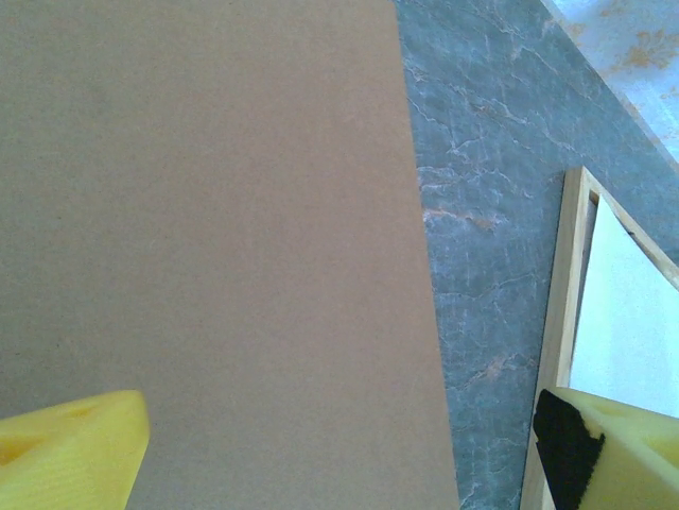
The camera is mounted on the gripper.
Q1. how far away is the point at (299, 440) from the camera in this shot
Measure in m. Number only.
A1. 0.192

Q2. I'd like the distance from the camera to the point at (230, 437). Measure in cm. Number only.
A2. 17.5

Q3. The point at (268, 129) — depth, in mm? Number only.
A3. 205

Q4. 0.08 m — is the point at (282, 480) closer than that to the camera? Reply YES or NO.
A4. NO

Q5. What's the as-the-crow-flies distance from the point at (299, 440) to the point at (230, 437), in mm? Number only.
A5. 34

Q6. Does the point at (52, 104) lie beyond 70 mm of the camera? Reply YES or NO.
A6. YES

